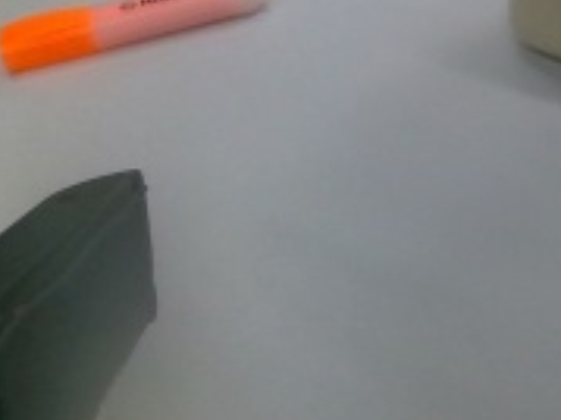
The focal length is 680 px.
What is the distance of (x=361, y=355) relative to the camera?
0.200m

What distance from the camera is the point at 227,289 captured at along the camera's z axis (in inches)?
8.80

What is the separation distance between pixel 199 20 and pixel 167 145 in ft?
0.259

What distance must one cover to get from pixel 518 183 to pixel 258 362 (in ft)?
0.357

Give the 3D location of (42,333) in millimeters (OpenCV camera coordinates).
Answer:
(-22, 12, 71)

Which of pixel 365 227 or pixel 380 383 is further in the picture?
pixel 365 227

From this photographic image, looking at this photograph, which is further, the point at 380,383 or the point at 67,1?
the point at 67,1

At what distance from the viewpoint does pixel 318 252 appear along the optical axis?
0.228 m

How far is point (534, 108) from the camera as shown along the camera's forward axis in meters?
0.259

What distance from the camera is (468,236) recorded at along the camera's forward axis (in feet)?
0.728

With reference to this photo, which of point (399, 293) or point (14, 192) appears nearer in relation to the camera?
point (399, 293)

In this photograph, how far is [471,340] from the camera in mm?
198

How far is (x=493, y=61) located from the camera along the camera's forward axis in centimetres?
28.2

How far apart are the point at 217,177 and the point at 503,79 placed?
123mm

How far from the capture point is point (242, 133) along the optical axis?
0.894 feet

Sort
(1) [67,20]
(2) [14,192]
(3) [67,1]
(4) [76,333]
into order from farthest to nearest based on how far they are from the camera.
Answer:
(3) [67,1] > (1) [67,20] > (2) [14,192] > (4) [76,333]

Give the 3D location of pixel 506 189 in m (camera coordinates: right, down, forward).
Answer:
(0.080, -0.007, 0.233)

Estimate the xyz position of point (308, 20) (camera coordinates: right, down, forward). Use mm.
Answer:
(14, -90, 320)

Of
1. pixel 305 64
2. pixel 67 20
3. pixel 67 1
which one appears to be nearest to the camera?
pixel 305 64

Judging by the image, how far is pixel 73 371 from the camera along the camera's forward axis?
0.253 feet

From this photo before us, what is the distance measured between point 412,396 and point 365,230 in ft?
0.201

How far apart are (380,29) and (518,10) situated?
0.066 m

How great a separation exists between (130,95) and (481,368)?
0.185 metres
